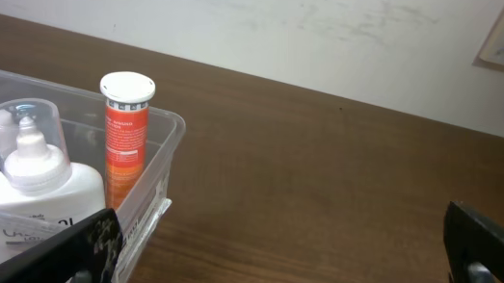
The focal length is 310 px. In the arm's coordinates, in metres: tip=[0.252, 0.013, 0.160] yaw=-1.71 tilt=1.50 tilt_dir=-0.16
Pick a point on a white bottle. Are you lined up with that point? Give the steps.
White bottle: at (46, 189)
Spot straight below the gripper: below the image
Error right in the image ~ -0.108 m
Error up in the image ~ 0.060 m
Image right, in the arm's axes = (cos(yaw), sin(yaw)) = (cos(-1.71), sin(-1.71)) = (-0.139, -0.990)
Image up, in the arm's axes = (-sin(yaw), cos(yaw)) = (0.990, -0.139)
Move = error right * image right + error up * image up = -0.108 * (-0.139, -0.990) + 0.060 * (0.990, -0.139) = (0.074, 0.099) m
Target = tip + move = (0.252, 0.013) + (0.074, 0.099) = (0.326, 0.112) m
Length of the move = sqrt(0.074**2 + 0.099**2) = 0.124 m
Lined up (within 0.02 m)? 0.124 >= 0.02, so no
